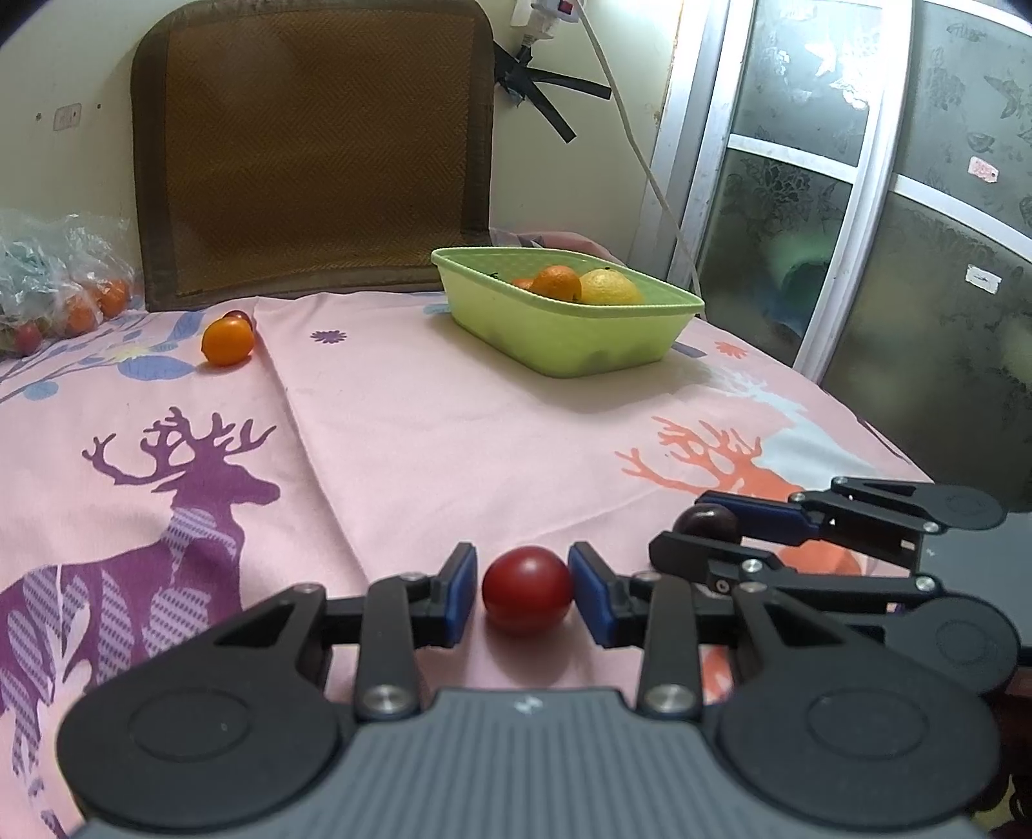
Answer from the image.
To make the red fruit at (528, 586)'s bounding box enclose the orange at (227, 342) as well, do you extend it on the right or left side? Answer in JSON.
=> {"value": "left"}
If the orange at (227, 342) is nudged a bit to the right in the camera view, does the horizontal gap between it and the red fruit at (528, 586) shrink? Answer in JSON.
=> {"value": "yes"}
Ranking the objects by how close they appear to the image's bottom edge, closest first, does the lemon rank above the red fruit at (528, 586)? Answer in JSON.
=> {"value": "no"}
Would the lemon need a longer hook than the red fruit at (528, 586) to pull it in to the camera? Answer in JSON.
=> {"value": "yes"}
